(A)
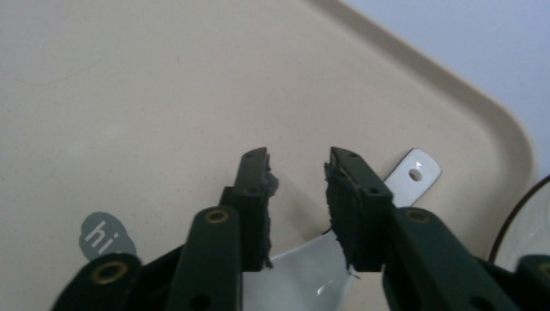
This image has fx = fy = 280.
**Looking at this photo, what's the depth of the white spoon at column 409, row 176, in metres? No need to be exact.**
0.14 m

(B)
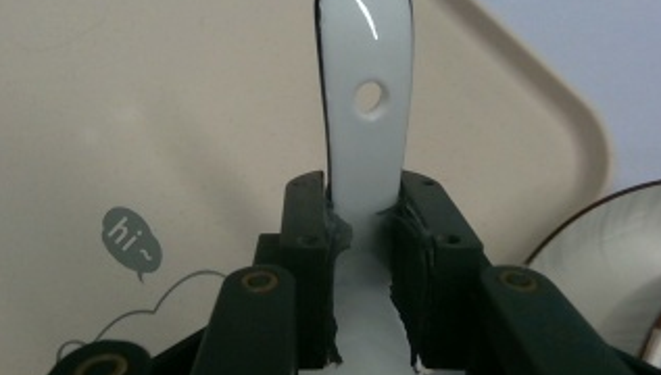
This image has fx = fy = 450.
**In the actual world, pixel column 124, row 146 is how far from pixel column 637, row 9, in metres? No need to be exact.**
0.25 m

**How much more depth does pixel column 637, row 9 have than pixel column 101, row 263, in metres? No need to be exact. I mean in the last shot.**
0.04 m

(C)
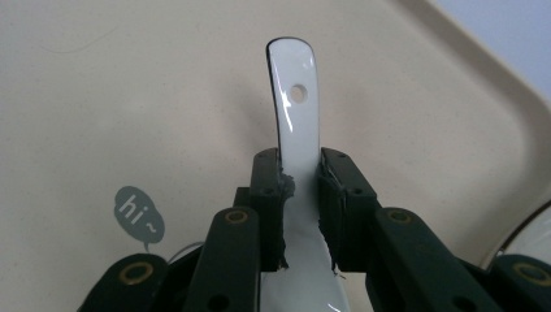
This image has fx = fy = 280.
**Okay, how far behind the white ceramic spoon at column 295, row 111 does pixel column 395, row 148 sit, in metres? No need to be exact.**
0.05 m

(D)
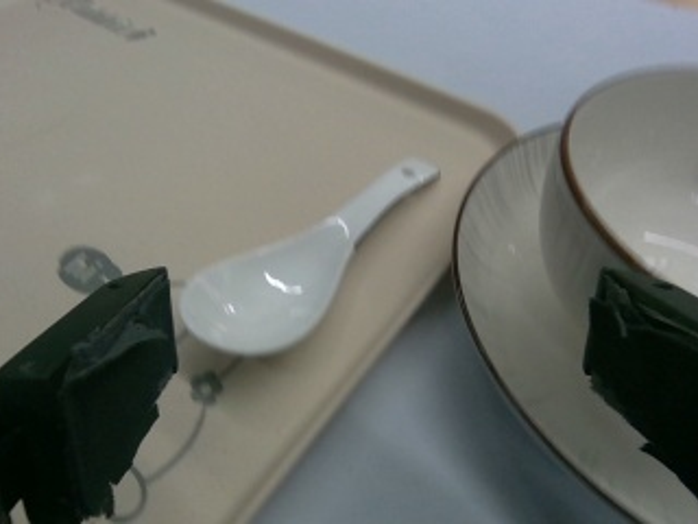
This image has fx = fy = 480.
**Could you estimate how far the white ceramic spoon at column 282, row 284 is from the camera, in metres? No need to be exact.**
0.18 m

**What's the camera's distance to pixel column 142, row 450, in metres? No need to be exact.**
0.15 m

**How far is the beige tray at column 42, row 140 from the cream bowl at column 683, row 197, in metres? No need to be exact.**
0.28 m

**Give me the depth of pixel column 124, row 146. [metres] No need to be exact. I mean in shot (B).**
0.19 m

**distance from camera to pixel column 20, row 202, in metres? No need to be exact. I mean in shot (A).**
0.13 m

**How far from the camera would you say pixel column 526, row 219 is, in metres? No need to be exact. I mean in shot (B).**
0.19 m

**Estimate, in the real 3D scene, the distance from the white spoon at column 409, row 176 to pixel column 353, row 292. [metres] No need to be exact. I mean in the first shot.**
0.06 m

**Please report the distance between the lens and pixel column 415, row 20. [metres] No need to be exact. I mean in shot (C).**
0.15 m

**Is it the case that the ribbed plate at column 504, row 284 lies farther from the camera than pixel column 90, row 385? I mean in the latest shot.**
Yep

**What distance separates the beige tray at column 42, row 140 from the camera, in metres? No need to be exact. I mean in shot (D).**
0.24 m

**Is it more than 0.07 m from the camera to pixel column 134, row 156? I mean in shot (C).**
Yep

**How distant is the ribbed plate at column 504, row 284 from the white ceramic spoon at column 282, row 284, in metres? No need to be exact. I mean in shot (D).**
0.08 m

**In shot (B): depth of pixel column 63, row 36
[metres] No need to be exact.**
0.21 m

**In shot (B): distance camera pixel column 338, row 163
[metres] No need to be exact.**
0.09 m

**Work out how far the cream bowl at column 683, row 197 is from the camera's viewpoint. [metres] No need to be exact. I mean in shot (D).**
0.16 m

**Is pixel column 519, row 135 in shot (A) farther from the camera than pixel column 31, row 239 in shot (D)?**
Nope

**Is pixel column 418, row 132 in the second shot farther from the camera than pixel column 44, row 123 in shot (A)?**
Yep

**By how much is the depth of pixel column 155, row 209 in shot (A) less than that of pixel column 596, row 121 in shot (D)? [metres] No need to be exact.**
0.02 m

